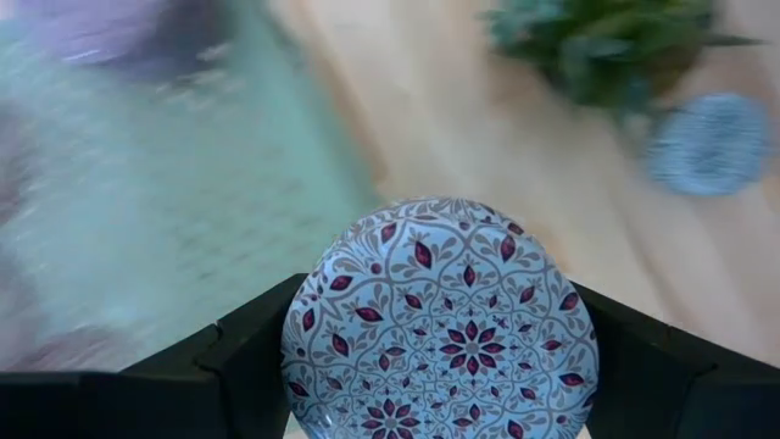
The distance from the fingertips to the small round cup at column 441, row 323 is 0.036 m.
